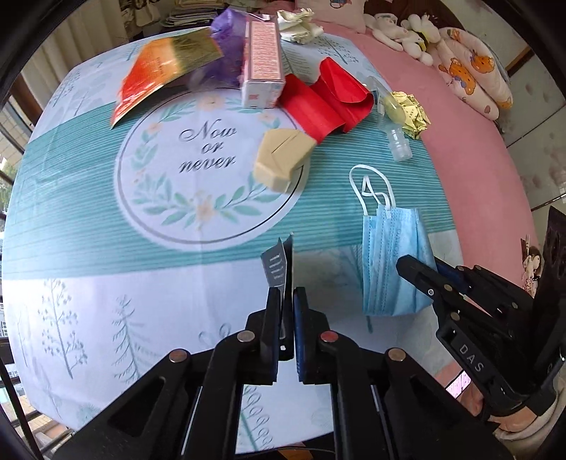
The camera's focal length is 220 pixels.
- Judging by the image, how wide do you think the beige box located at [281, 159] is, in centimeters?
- The breadth of the beige box located at [281, 159] is about 3.4 centimeters.
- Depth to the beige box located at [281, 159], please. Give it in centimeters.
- The beige box located at [281, 159] sits 15.2 centimeters from the camera.
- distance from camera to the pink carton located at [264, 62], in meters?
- The camera is separated from the pink carton located at [264, 62] by 0.143 meters.
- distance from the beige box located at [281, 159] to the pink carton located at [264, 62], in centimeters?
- As the crow flies, the beige box located at [281, 159] to the pink carton located at [264, 62] is 9.7 centimeters.
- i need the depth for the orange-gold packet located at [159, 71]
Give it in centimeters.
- The z-distance from the camera to the orange-gold packet located at [159, 71] is 14.1 centimeters.
